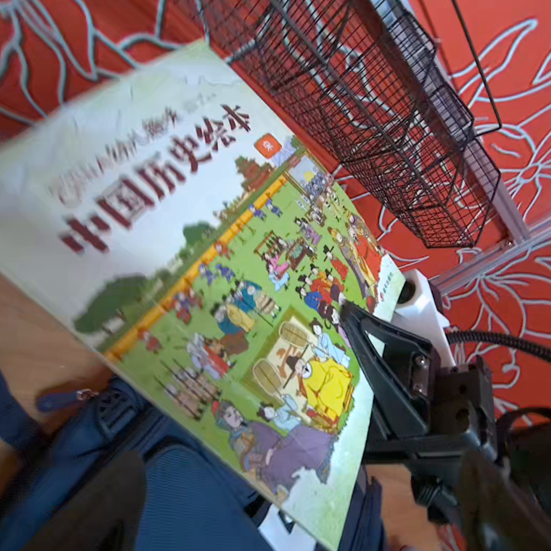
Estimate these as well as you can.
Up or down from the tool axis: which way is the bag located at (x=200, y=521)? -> down
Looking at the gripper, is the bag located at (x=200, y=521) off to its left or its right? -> left
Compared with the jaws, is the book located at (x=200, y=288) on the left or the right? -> left
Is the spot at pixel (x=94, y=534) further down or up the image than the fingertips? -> down
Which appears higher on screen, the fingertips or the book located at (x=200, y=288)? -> the book located at (x=200, y=288)
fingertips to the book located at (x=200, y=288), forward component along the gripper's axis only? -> 87mm
